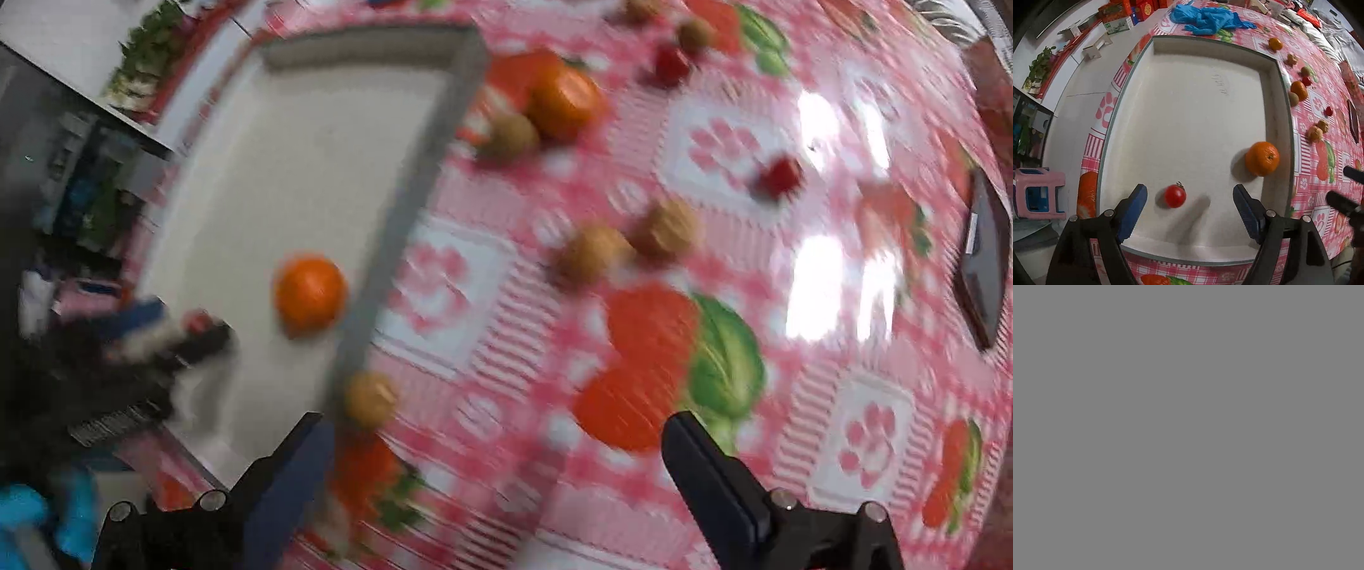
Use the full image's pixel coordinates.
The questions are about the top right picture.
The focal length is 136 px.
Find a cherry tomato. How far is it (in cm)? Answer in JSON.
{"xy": [1175, 195], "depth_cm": 12.9}
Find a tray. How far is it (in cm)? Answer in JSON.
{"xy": [1273, 114], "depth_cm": 17.0}
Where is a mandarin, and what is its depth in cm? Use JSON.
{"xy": [1263, 158], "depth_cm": 12.5}
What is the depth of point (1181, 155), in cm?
15.7
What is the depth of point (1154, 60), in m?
0.184
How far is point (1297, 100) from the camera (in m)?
0.159
